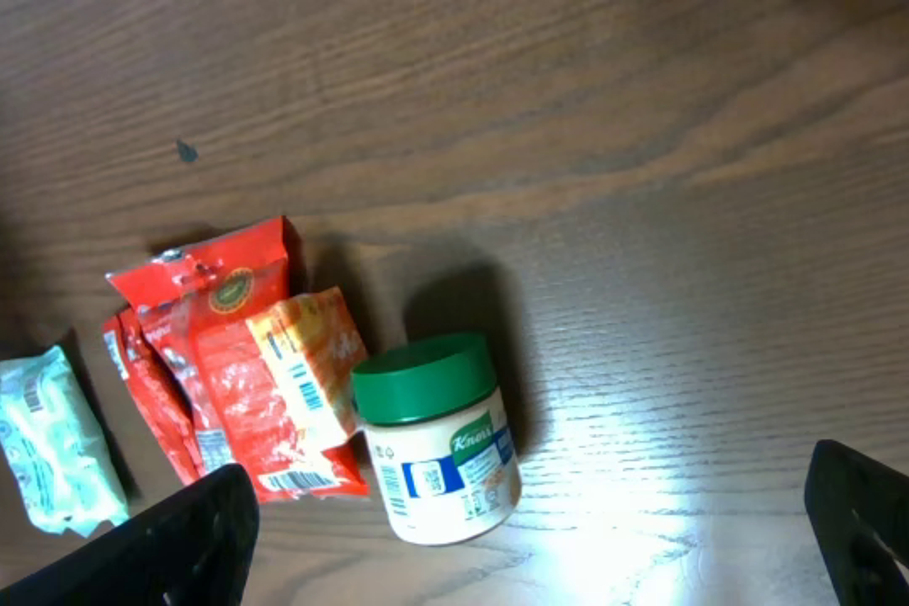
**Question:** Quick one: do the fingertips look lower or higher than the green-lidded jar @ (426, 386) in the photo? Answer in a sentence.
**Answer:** In the photo, the fingertips appear lower than the green-lidded jar @ (426, 386).

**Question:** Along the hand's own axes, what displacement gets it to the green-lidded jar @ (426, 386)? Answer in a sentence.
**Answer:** Move the gripper 39 millimetres left, 58 millimetres down and 124 millimetres forward.

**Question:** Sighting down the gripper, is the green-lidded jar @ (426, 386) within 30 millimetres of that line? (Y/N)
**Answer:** N.

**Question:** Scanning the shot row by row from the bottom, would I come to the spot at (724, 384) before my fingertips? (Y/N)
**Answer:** N.

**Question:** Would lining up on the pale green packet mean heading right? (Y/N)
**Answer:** N.

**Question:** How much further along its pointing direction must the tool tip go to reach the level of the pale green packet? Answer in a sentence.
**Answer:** In the gripper's forward direction, the gap from the tips to the pale green packet measures 226 millimetres.

